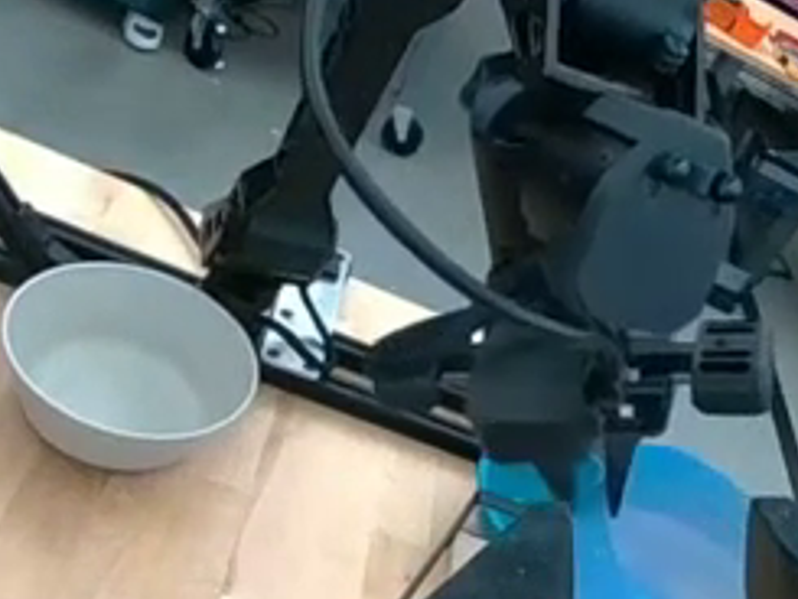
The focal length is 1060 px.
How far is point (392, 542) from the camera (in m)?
0.80
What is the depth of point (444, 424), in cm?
90.3
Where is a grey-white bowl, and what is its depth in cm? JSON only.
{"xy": [131, 356], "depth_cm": 78.8}
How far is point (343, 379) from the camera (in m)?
0.88
